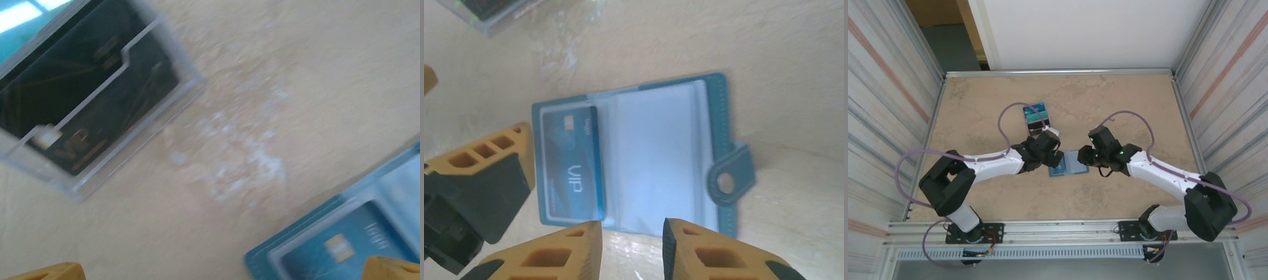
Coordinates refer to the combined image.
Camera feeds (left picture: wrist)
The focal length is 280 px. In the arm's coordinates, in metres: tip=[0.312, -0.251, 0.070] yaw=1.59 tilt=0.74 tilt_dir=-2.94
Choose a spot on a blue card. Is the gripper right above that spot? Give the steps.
Blue card: at (343, 266)
Spot straight below the gripper: (236, 263)
Error right in the image ≈ 0.050 m
Error up in the image ≈ 0.000 m
Image right, in the arm's axes = (cos(yaw), sin(yaw)) = (cos(1.59), sin(1.59)) = (-0.019, 1.000)
Image up, in the arm's axes = (-sin(yaw), cos(yaw)) = (-1.000, -0.019)
Move = error right × image right + error up × image up = 0.050 × (-0.019, 1.000) + 0.000 × (-1.000, -0.019) = (-0.001, 0.050) m
Goal = tip + move = (0.312, -0.251) + (-0.001, 0.050) = (0.311, -0.201) m
Length of the move = √((-0.001)² + 0.050²) = 0.050 m
Lined up (within 0.02 m)? 0.050 ≥ 0.02, so no
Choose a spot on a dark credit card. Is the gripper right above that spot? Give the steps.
Dark credit card: at (79, 94)
Spot straight below the gripper: (236, 263)
Error right in the image ≈ -0.073 m
Error up in the image ≈ 0.080 m
Image right, in the arm's axes = (cos(yaw), sin(yaw)) = (cos(1.59), sin(1.59)) = (-0.019, 1.000)
Image up, in the arm's axes = (-sin(yaw), cos(yaw)) = (-1.000, -0.019)
Move = error right × image right + error up × image up = -0.073 × (-0.019, 1.000) + 0.080 × (-1.000, -0.019) = (-0.079, -0.075) m
Goal = tip + move = (0.312, -0.251) + (-0.079, -0.075) = (0.233, -0.326) m
Length of the move = √((-0.079)² + (-0.075)²) = 0.109 m
Lined up (within 0.02 m)? 0.109 ≥ 0.02, so no
